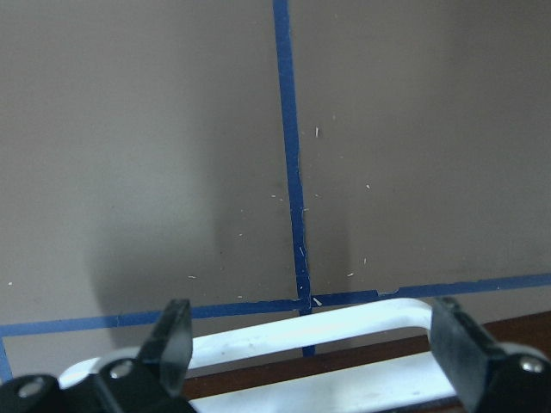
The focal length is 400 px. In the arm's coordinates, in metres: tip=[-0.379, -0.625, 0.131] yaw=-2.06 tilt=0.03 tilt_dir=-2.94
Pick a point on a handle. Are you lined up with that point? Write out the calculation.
Handle: at (284, 335)
Spot straight below the gripper: (299, 217)
Offset right in the image ≈ -0.011 m
Offset up in the image ≈ -0.020 m
Image right, in the arm's axes = (cos(yaw), sin(yaw)) = (cos(-2.06), sin(-2.06)) = (-0.470, -0.883)
Image up, in the arm's axes = (-sin(yaw), cos(yaw)) = (0.883, -0.470)
Move = offset right × image right + offset up × image up = -0.011 × (-0.470, -0.883) + (-0.020) × (0.883, -0.470) = (-0.012, 0.019) m
Target = tip + move = (-0.379, -0.625) + (-0.012, 0.019) = (-0.391, -0.606) m
Distance to move = √((-0.012)² + 0.019²) = 0.022 m
Lined up (within 0.02 m)? 0.022 ≥ 0.02, so no
